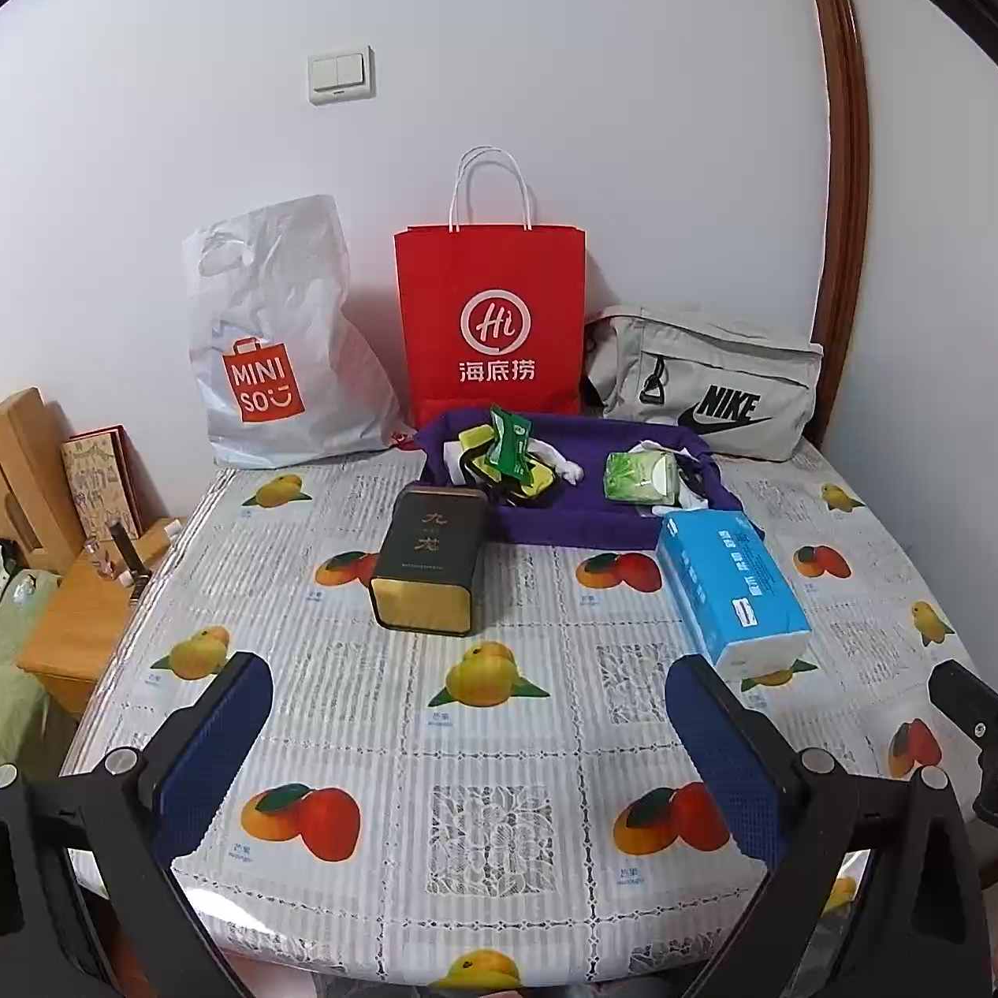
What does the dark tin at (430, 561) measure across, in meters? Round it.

0.08

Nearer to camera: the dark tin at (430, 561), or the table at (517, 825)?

table

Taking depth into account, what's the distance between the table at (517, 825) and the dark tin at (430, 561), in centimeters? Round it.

20

